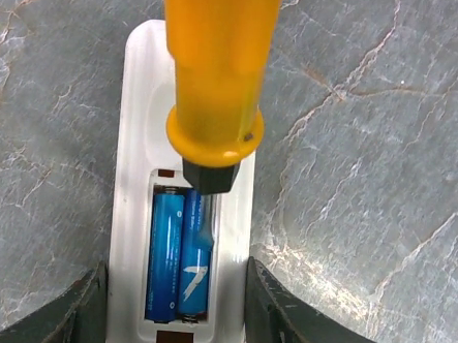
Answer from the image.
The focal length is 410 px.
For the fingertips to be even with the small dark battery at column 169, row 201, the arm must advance 0.4 in.
